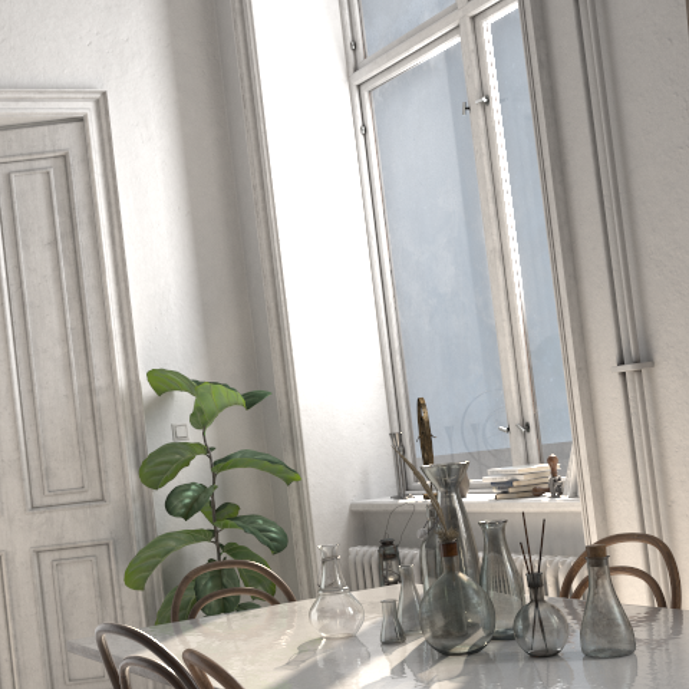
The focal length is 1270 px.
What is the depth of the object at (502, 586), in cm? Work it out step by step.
Endpoints: (483, 521), (513, 638)
True span ≈ 26.4 cm
Span in pixels = √((513 - 483)² + (638 - 521)²) = 121 px
Depth = focal length · true span / span in pixels = 1270 · 26.4 / 121 = 277.1 cm
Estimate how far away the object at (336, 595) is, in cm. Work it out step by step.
Endpoints: (336, 545), (322, 635)
True span ≈ 21.8 cm
Span in pixels = √((336 - 322)² + (635 - 545)²) = 91 px
Depth = focal length · true span / span in pixels = 1270 · 21.8 / 91 = 304.2 cm
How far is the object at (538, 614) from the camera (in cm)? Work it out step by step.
Endpoints: (525, 529), (568, 635)
True span ≈ 22.8 cm
Span in pixels = √((568 - 525)² + (635 - 529)²) = 114 px
Depth = focal length · true span / span in pixels = 1270 · 22.8 / 114 = 254.0 cm
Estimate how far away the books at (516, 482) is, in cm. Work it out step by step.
Endpoints: (490, 483), (549, 481)
True span ≈ 22.4 cm
Span in pixels = √((549 - 490)² + (483 - 481)²) = 59 px
Depth = focal length · true span / span in pixels = 1270 · 22.4 / 59 = 482.2 cm
